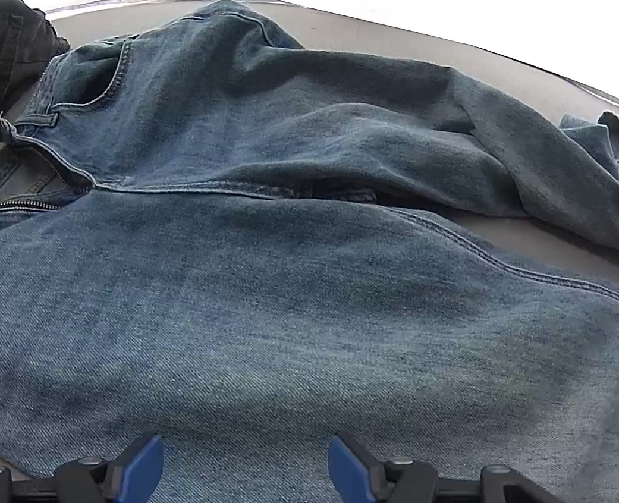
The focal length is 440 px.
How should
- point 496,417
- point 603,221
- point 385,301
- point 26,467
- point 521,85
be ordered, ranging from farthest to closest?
1. point 521,85
2. point 603,221
3. point 385,301
4. point 496,417
5. point 26,467

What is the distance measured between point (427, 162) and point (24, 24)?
40.9 cm

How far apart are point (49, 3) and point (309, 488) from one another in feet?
2.414

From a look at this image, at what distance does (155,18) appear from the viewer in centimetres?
50.6

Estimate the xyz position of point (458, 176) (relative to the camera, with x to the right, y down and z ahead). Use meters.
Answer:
(0.104, -0.055, 0.296)

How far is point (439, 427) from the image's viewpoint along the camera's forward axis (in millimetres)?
200

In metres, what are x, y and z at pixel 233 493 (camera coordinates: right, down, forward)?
(-0.032, 0.109, 0.177)

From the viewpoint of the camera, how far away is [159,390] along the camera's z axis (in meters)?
0.187

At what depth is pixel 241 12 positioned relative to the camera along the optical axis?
32.5 cm

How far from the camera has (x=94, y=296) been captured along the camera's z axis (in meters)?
0.217

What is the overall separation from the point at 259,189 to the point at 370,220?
66mm

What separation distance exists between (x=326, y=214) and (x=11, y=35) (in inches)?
14.53

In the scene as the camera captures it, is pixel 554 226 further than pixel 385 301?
Yes

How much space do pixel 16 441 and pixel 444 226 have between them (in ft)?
0.899

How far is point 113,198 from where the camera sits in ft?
0.821

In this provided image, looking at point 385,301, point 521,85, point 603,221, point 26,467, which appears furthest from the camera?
point 521,85

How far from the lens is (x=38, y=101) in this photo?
0.333 meters

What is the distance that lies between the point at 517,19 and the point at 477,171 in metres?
0.366

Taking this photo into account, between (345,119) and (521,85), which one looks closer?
(345,119)

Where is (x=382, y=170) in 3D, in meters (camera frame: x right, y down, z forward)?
(0.046, -0.051, 0.273)

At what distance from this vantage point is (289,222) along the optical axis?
24.8cm

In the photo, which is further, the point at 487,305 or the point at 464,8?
the point at 464,8

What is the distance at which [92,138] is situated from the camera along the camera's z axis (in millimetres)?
308
